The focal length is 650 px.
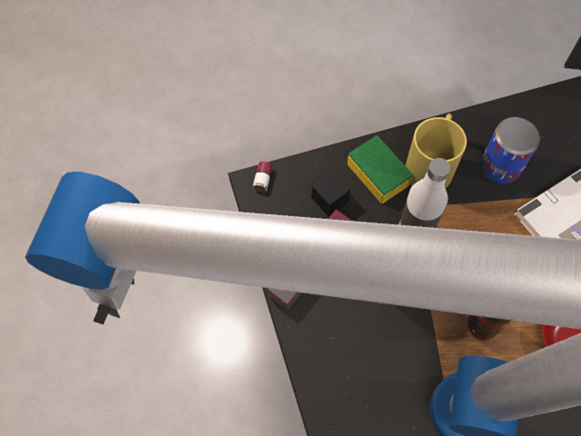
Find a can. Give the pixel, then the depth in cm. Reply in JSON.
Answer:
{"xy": [509, 150], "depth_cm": 107.4}

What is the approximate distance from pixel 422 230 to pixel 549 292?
0.110 meters

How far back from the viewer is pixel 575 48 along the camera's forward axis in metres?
1.065

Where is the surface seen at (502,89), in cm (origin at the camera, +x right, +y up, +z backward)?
(68.2, 41.3, -207.9)

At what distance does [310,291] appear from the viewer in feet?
1.852

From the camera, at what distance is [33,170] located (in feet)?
6.514

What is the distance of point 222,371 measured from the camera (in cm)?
171.3

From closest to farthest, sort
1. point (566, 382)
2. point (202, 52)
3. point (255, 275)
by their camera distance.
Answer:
point (255, 275) < point (566, 382) < point (202, 52)

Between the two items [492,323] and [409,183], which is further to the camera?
[409,183]

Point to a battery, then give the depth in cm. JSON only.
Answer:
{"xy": [262, 176], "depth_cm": 115.6}

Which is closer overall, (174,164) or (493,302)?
(493,302)

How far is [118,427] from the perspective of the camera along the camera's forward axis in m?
1.658

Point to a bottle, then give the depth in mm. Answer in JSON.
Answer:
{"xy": [428, 197], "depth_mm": 971}

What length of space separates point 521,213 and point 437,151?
0.188 meters

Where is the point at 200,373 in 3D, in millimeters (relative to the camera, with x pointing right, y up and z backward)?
(-239, -412, -1712)

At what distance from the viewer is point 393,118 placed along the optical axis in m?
2.040

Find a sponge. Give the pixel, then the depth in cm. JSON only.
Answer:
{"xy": [379, 169], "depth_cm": 114.2}

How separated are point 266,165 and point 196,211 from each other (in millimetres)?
557

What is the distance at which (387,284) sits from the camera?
52.3 centimetres

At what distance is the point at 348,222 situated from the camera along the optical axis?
56.4 centimetres

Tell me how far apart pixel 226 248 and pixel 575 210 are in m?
0.775
